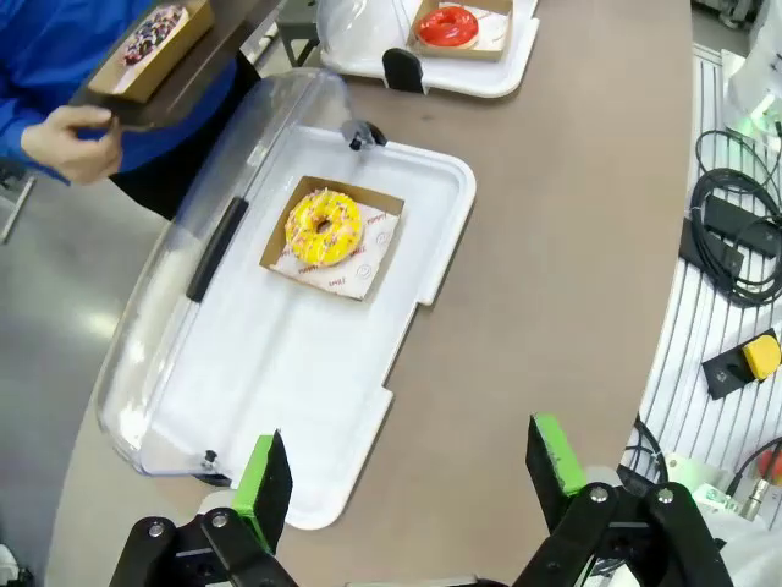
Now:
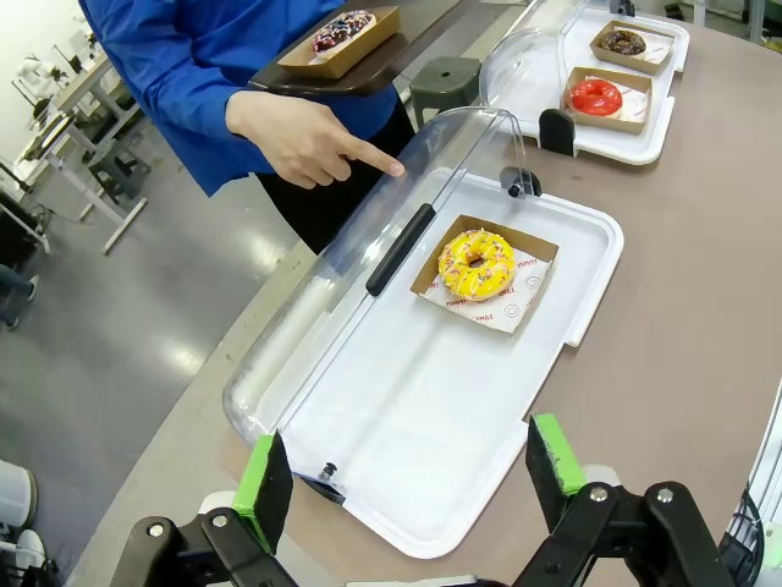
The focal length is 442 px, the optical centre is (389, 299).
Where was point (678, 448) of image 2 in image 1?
[549, 398]
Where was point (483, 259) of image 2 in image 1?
[329, 222]
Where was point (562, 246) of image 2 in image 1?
[409, 199]
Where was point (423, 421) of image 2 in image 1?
[290, 395]
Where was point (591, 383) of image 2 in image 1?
[451, 339]
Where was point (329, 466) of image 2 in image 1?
[209, 454]
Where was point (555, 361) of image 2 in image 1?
[410, 321]
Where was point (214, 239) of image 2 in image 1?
[103, 206]
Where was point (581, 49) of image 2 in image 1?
out of view
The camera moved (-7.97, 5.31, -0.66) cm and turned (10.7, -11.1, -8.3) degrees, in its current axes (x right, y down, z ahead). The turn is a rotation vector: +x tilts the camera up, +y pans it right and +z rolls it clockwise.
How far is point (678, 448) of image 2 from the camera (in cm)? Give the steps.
In image 1: (549, 398)
Lens distortion: too large to triangulate
Depth ≈ 37.7 cm
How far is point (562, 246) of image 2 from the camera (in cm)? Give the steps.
In image 1: (409, 199)
Lens distortion: too large to triangulate
Depth ≈ 52.7 cm
